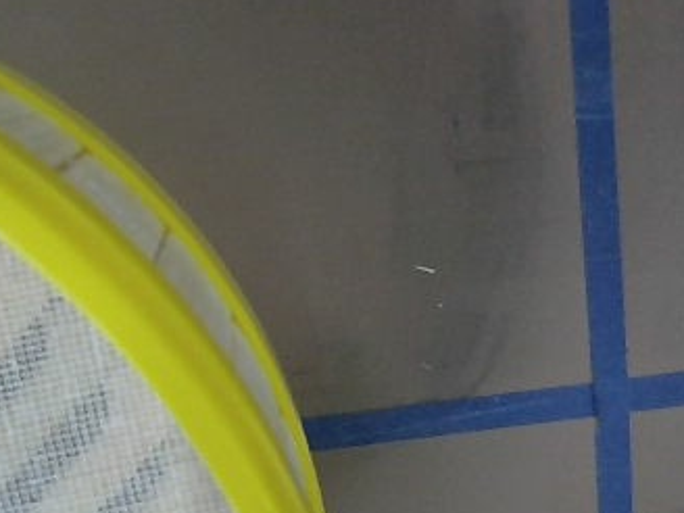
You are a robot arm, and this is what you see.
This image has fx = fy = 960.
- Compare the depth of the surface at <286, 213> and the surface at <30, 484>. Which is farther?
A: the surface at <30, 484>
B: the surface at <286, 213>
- B
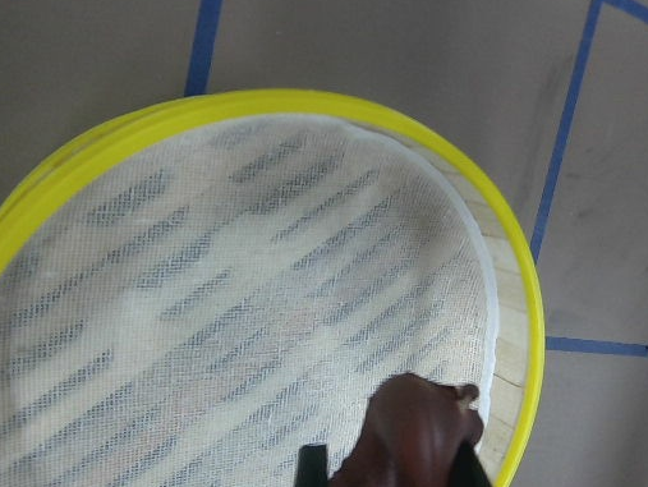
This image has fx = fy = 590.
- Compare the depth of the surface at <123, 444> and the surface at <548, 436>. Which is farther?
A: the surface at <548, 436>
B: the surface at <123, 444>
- A
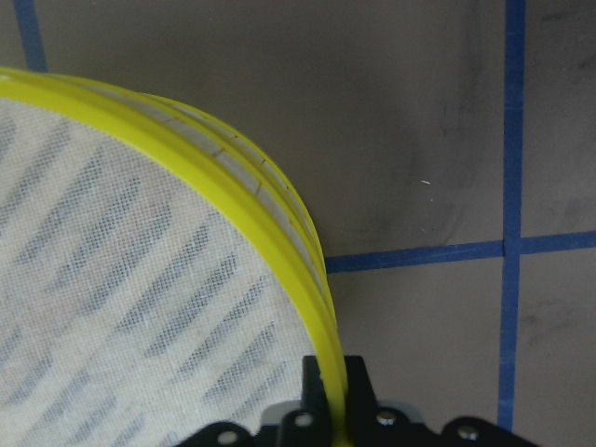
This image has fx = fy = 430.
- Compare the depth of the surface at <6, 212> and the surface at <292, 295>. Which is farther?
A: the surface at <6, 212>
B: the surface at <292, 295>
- A
